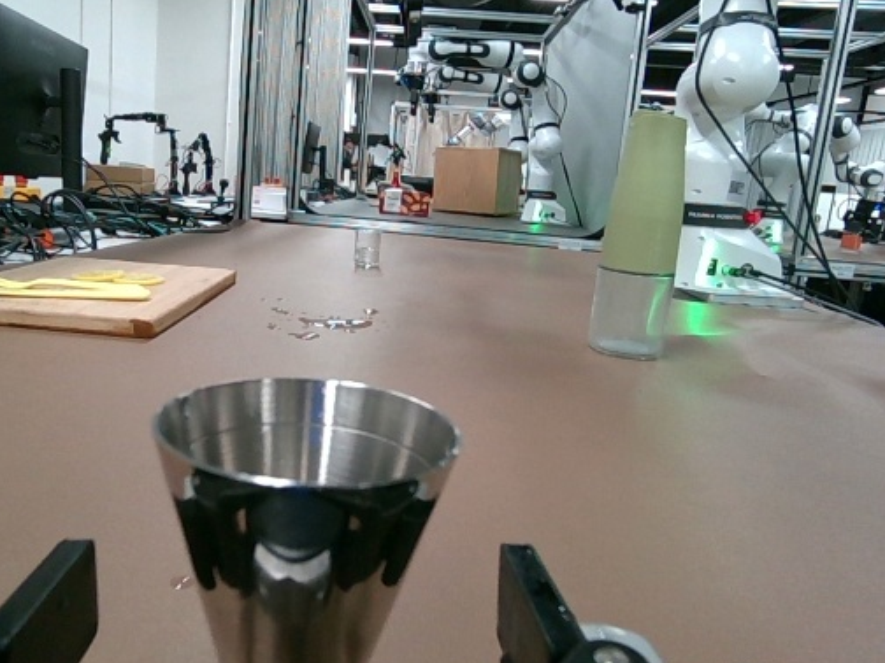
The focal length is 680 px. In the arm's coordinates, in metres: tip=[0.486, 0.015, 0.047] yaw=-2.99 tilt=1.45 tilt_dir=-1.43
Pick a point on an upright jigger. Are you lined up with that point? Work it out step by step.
Upright jigger: at (304, 527)
Where the gripper would land if it went straight down: below the picture
Gap right in the picture ≈ 0.001 m
Gap up in the picture ≈ -0.037 m (measured in the arm's xy plane; from this camera angle, the point appears above the landing spot)
Picture right, in the arm's axes = (cos(yaw), sin(yaw)) = (cos(-2.99), sin(-2.99)) = (-0.989, -0.151)
Picture up, in the arm's axes = (-sin(yaw), cos(yaw)) = (0.151, -0.989)
Move = gap right × picture right + gap up × picture up = 0.001 × (-0.989, -0.151) + (-0.037) × (0.151, -0.989) = (-0.007, 0.036) m
New position = tip + move = (0.486, 0.015) + (-0.007, 0.036) = (0.479, 0.051) m
Distance to move = √((-0.007)² + 0.036²) = 0.037 m
Lined up (within 0.02 m)? 0.037 ≥ 0.02, so no
